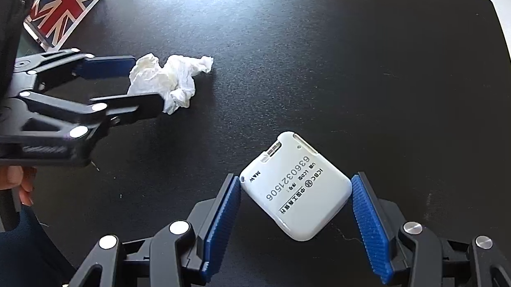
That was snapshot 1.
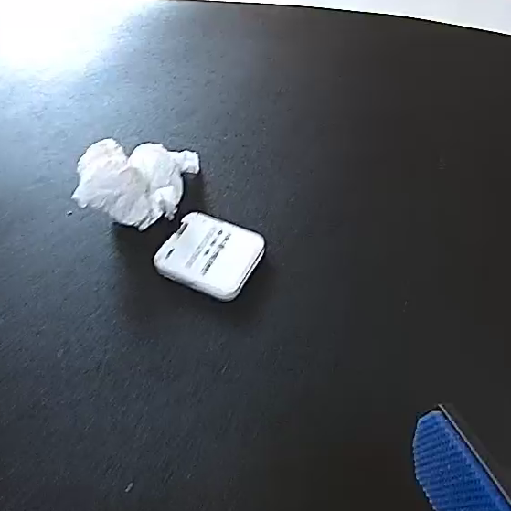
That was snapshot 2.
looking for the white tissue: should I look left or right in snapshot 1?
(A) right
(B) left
B
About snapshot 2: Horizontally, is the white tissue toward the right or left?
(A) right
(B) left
B
